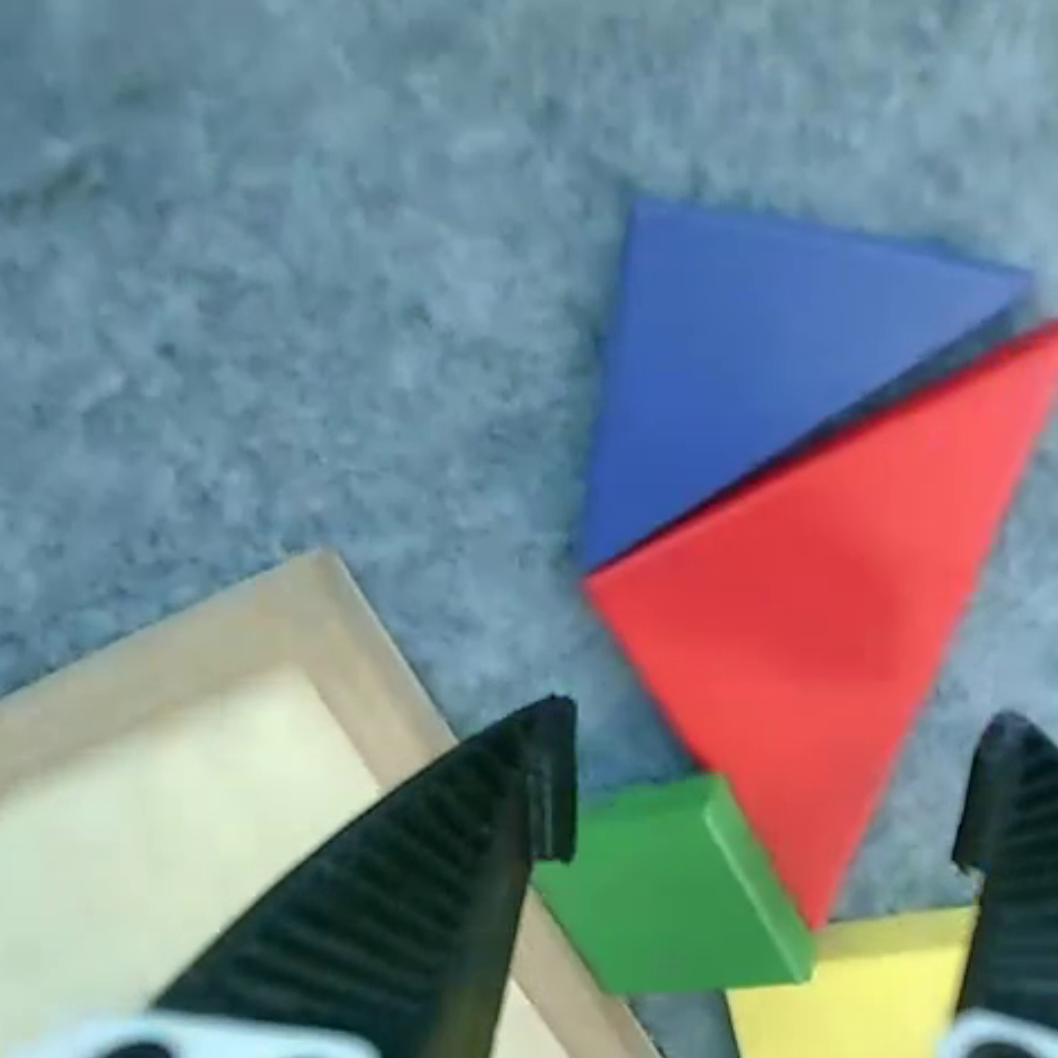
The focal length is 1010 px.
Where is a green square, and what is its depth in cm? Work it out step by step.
Position in the image: (671, 888)
Endpoints: (607, 794), (719, 989)
Apparent size = sqrt((719 - 607)**2 + (989 - 794)**2) = 225 px
Actual size ~ 3.4 cm
Distance from the camera = focal length * actual size / apparent size = 1010 * 3.4 / 225 = 15.3 cm
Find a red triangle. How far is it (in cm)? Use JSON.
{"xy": [841, 586], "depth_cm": 12.9}
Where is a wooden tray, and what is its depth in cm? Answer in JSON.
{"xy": [169, 675], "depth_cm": 13.8}
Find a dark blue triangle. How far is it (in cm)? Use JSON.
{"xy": [760, 357], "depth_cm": 11.9}
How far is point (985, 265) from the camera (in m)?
0.116
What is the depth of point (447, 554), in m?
0.141
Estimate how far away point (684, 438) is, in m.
0.123
